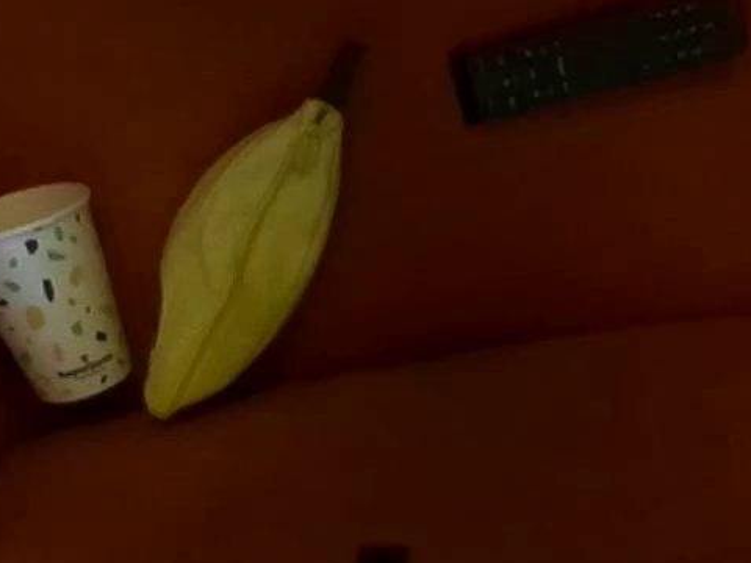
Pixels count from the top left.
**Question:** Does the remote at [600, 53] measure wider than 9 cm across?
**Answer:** No

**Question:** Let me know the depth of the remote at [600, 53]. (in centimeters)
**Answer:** Approx. 71.0 cm

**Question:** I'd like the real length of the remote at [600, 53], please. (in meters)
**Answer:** Approx. 0.182 m

